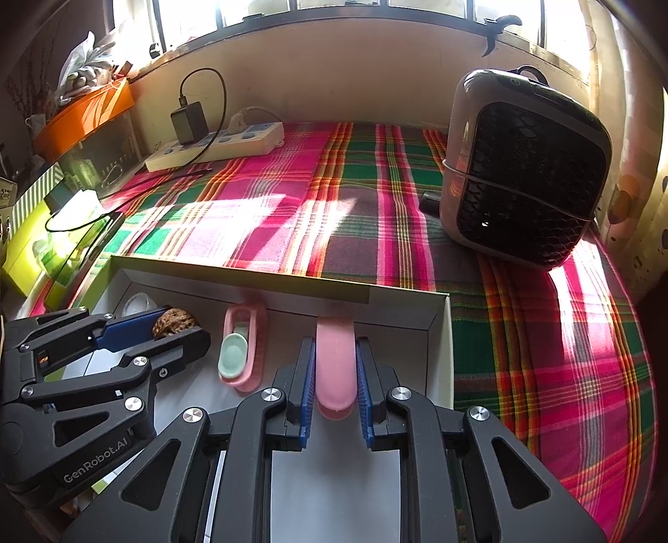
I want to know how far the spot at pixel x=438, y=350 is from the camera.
Relative to the camera, the spot at pixel x=438, y=350 sits at a depth of 10.9 cm.
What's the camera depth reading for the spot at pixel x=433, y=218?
From the viewpoint of this photo, the spot at pixel x=433, y=218 is 20.0 cm away.
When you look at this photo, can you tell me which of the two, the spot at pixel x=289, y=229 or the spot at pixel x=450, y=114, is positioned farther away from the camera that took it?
Of the spot at pixel x=289, y=229 and the spot at pixel x=450, y=114, the camera is farther from the spot at pixel x=450, y=114.
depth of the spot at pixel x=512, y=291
The camera is separated from the spot at pixel x=512, y=291 by 14.9 cm.
